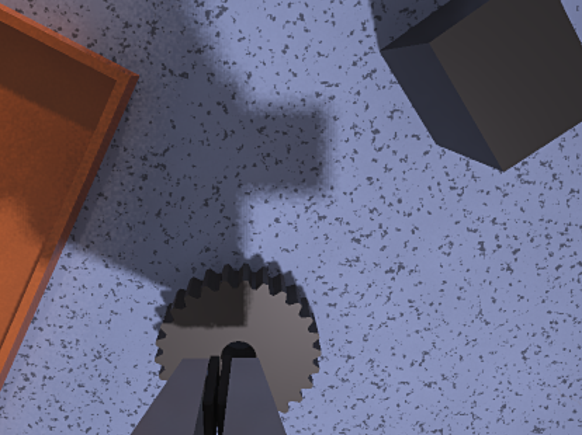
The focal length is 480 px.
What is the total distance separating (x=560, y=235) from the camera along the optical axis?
0.16 m

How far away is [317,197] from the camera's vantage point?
0.15m

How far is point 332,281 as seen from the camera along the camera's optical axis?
156 millimetres

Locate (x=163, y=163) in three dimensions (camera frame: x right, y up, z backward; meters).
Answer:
(-0.038, 0.016, -0.141)

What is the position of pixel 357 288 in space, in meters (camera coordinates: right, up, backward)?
(0.021, -0.023, -0.158)

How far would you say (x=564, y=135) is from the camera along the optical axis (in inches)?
5.81

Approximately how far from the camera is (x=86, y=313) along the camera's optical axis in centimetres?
15.4

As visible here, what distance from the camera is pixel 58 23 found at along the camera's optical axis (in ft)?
0.42

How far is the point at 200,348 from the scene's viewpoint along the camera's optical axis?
0.14 metres

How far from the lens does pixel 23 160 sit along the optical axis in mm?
135

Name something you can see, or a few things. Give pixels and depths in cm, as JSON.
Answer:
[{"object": "block", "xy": [498, 70], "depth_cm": 10.0}, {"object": "gear", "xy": [245, 320], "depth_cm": 14.4}]
